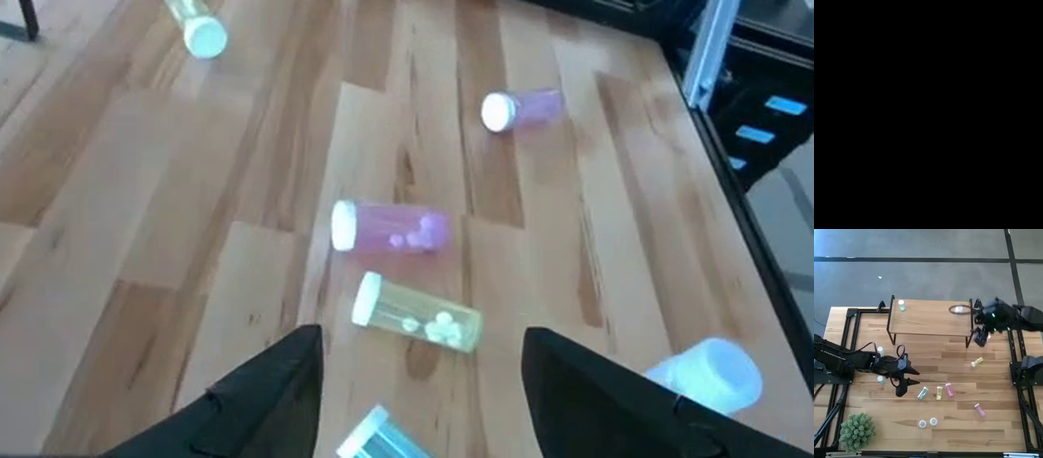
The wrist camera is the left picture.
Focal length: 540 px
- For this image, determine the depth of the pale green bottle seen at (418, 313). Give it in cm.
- roughly 26.6 cm
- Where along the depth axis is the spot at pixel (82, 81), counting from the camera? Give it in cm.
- roughly 31.6 cm
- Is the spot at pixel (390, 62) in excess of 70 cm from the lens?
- no
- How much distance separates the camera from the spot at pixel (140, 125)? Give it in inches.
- roughly 12.1 in
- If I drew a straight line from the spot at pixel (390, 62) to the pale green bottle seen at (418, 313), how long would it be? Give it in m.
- roughly 0.227 m
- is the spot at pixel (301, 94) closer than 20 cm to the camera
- no
